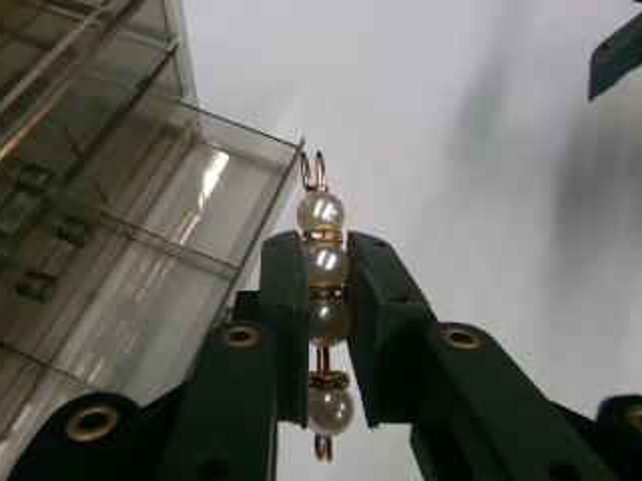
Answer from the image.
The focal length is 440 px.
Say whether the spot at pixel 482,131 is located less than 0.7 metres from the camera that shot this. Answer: Yes.
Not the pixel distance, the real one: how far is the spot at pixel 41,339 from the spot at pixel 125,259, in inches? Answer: 2.1 inches.
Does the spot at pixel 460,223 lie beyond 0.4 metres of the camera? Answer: No.
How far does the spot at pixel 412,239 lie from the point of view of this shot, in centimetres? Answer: 24.6 centimetres.
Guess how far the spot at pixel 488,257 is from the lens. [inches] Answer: 9.7 inches.
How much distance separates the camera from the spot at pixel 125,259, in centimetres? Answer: 21.5 centimetres.
